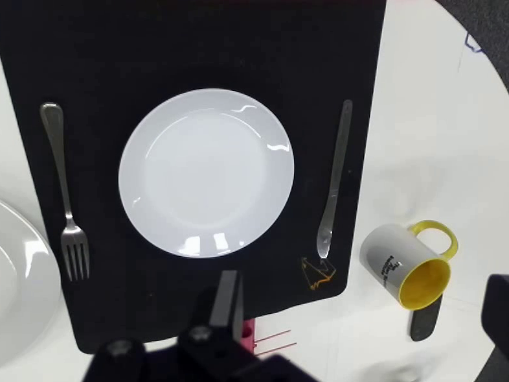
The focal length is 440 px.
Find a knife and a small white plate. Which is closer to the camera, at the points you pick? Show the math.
Knife: pixel (338, 171), depth ≈ 54.9 cm
Small white plate: pixel (206, 171), depth ≈ 48.0 cm
Depths: 48.0 < 54.9
Closer: small white plate
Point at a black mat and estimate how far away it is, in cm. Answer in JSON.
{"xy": [157, 38], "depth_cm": 40.4}
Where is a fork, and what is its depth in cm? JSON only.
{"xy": [70, 237], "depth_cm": 46.1}
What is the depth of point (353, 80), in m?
0.498
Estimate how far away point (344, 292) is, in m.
0.665
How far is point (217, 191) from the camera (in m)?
0.496
